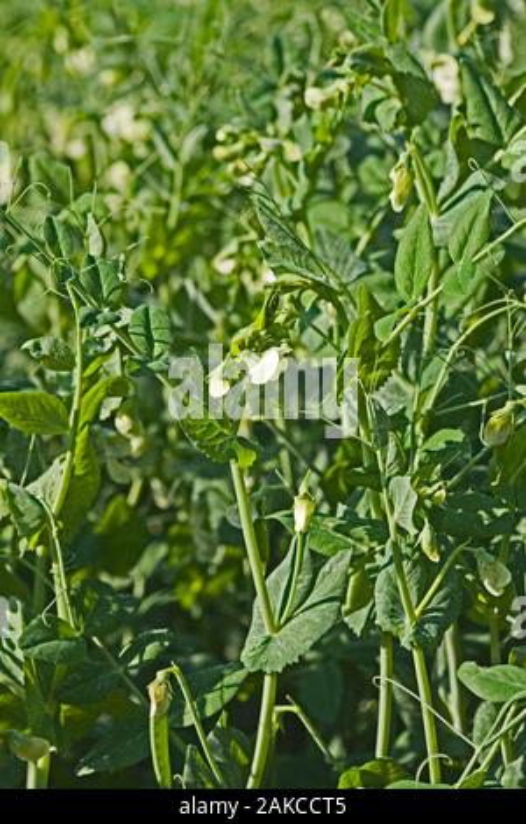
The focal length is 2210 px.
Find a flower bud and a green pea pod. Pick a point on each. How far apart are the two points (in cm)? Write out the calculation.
Flower bud: pixel (400, 183), depth ≈ 92.4 cm
Green pea pod: pixel (160, 730), depth ≈ 88.3 cm
Offset across the image ≈ 24.4 cm
Depth offset = 92.4 − 88.3 = 4.1 cm
Straight-line distance = √(offset across the image² + depth offset²) = √(24.4² + 4.1²) = 24.7 cm
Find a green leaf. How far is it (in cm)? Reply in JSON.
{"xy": [304, 614], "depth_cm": 88.8}
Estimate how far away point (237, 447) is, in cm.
87.9
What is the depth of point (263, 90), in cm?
116.6
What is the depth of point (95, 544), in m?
1.064
